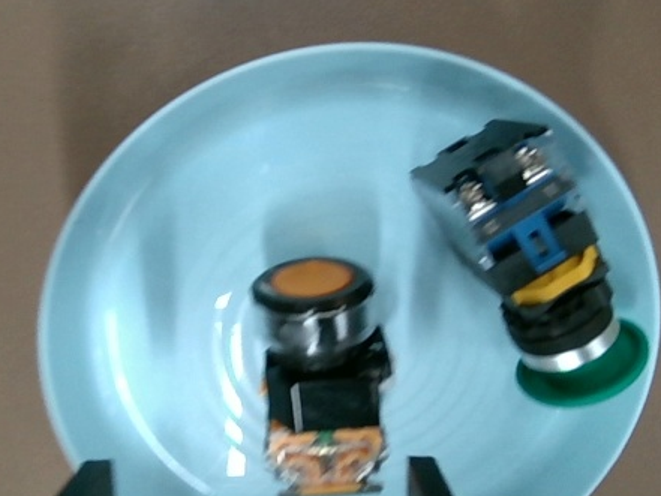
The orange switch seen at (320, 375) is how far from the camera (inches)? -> Around 6.4 inches.
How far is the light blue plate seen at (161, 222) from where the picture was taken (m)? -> It's about 0.171 metres away.
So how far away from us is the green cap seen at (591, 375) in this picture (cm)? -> 16.5 centimetres, roughly.
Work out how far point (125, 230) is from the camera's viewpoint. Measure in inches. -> 6.6 inches from the camera.
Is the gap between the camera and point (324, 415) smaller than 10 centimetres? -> nope
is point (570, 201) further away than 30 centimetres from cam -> nope
